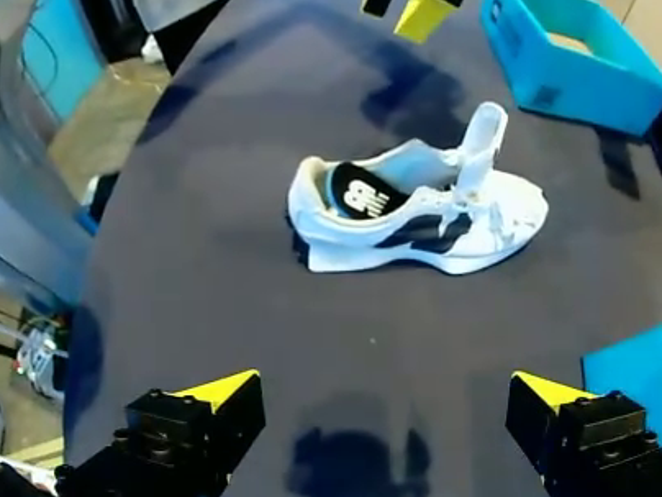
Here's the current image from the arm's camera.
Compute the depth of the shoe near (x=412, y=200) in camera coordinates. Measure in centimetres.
28.4 centimetres
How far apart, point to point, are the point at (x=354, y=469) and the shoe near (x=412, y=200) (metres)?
0.259 metres
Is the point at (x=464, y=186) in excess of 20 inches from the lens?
no
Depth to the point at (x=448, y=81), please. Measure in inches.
20.3 inches
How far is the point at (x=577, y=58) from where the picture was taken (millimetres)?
362 millimetres
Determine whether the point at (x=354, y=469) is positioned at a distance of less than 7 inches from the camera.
no
